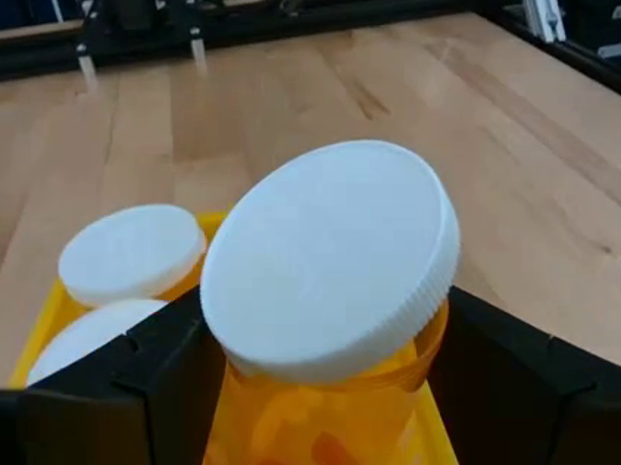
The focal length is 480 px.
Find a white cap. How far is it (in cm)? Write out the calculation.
Position in the image: (331, 262)
Endpoints: (217, 338), (443, 191)
Span in the image = sqrt((443 - 217)^2 + (338 - 191)^2) = 270 px
Real span ≈ 4.3 cm
Distance from the camera = focal length * real span / span in the image = 480 * 4.3 / 270 = 7.6 cm
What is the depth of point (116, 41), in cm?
44.4
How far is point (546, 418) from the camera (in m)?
0.063
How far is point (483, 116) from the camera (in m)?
0.331
